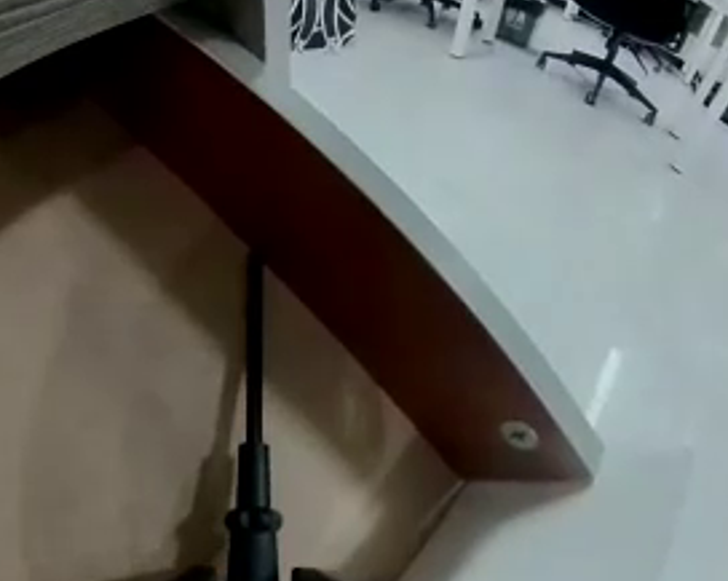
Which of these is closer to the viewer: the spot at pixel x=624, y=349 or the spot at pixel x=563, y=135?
the spot at pixel x=624, y=349
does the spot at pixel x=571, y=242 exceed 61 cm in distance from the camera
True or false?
true
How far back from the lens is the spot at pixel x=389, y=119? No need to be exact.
145 cm
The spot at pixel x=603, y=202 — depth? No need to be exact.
138 cm
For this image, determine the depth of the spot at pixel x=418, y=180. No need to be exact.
123 cm
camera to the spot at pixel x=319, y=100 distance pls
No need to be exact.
148 cm
